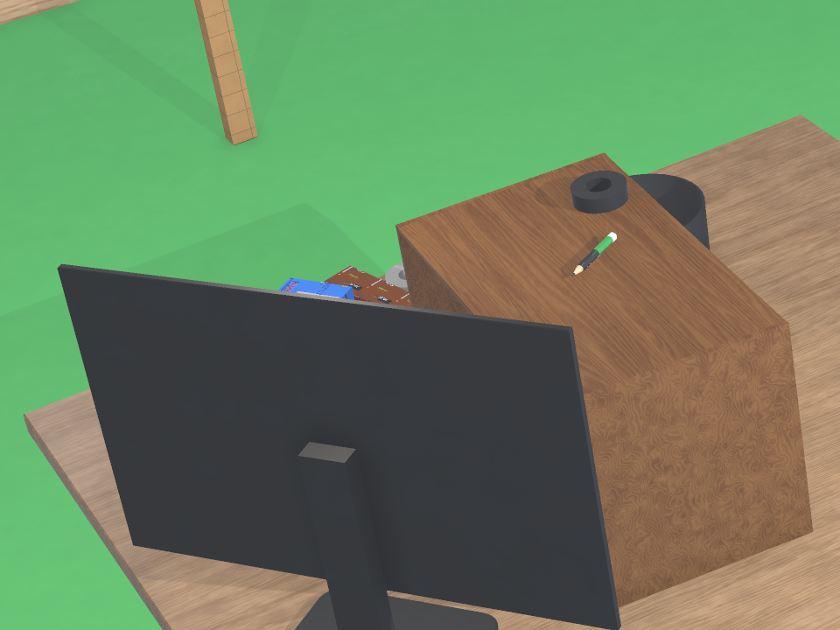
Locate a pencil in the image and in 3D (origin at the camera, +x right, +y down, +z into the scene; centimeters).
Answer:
(595,253), at (19.4, -6.8, 311.1)

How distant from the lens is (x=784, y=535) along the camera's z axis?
3.069 metres

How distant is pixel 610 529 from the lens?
2975 millimetres

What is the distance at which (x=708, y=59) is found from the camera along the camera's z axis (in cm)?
581.3

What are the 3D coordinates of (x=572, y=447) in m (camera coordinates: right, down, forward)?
(0.148, 0.129, 2.730)

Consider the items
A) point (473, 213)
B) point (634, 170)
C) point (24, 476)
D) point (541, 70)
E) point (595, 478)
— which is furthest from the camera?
point (541, 70)

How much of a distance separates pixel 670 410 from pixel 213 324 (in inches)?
19.11

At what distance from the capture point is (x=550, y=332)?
2662 millimetres

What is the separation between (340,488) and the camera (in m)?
2.870

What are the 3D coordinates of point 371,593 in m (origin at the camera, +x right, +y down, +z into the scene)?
(-0.051, 0.291, 2.935)

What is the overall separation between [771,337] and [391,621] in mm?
500

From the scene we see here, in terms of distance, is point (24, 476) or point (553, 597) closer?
point (553, 597)

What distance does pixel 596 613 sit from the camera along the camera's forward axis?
2840mm

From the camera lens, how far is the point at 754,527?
10.000 feet

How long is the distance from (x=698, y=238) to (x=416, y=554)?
0.786 m

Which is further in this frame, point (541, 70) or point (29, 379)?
point (541, 70)

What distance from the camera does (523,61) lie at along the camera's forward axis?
594.6 cm

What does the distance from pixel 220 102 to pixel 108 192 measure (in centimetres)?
29.9
